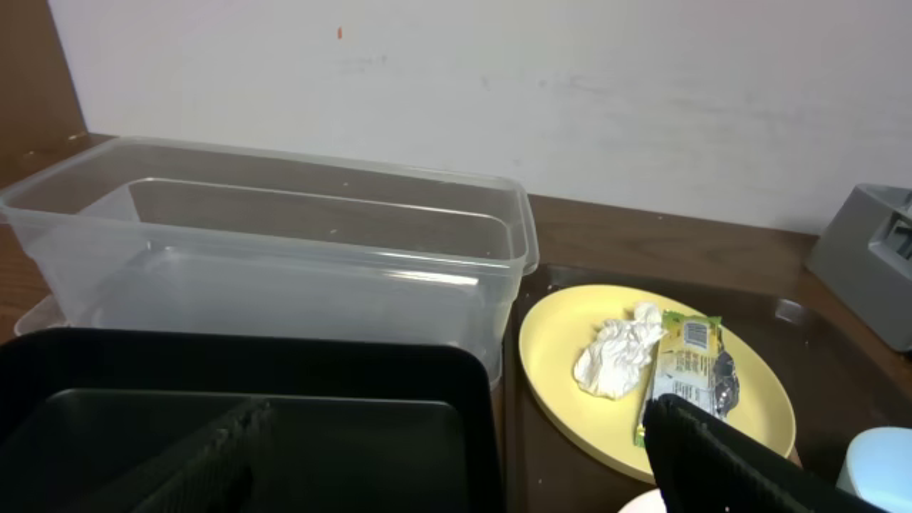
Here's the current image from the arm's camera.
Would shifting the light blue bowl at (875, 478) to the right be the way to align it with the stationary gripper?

No.

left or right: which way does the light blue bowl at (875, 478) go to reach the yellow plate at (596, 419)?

Left.

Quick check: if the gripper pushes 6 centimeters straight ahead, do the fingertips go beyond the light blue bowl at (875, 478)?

No.

